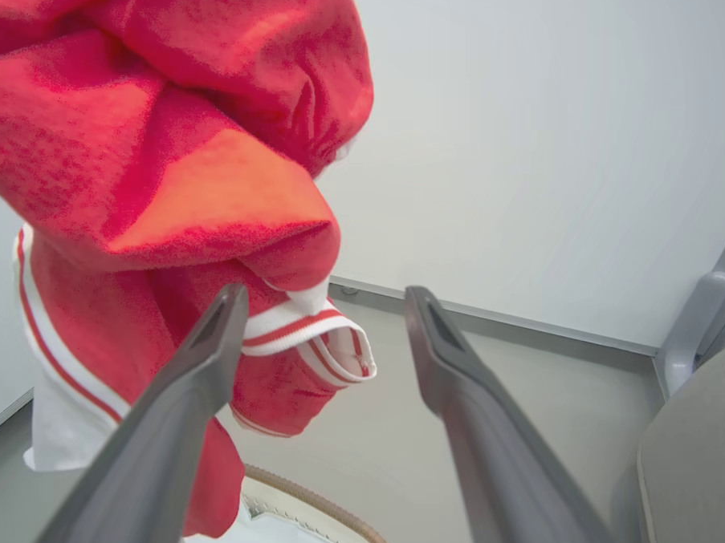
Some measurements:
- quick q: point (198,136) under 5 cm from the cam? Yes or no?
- No
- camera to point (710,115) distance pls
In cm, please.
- 52 cm
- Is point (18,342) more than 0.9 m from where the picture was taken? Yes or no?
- No
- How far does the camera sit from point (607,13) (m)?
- 0.50 m
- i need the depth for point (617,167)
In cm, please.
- 58 cm
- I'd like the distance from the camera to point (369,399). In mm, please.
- 680 mm
